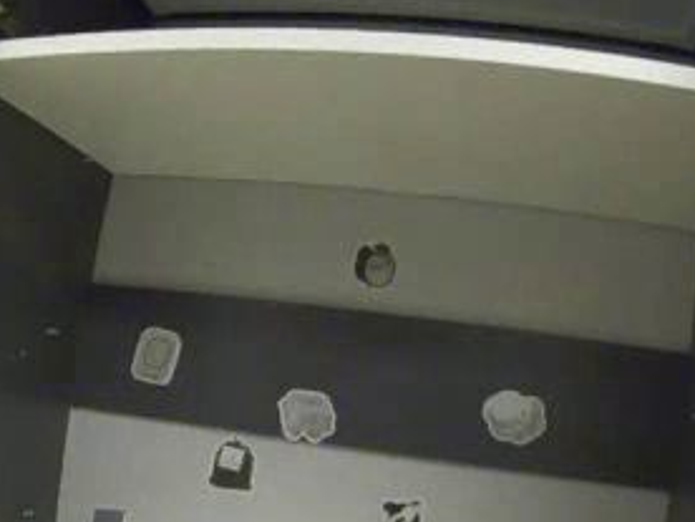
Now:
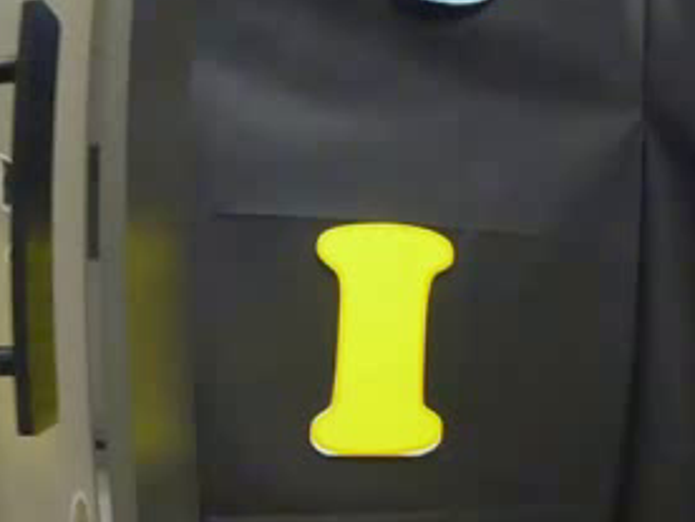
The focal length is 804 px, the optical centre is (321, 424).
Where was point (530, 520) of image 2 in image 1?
out of view
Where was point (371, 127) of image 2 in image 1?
out of view
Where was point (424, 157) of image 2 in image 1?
out of view
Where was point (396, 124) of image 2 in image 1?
out of view
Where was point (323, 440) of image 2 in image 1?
out of view
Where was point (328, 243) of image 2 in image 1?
out of view
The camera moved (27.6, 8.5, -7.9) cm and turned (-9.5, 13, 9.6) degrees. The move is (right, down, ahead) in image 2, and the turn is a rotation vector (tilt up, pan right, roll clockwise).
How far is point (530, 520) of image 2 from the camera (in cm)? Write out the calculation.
Same point in image 1: out of view, so can't triangulate
Depth ≈ 104.8 cm
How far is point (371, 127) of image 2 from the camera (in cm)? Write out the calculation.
Same point in image 1: out of view, so can't triangulate
Depth ≈ 91.5 cm
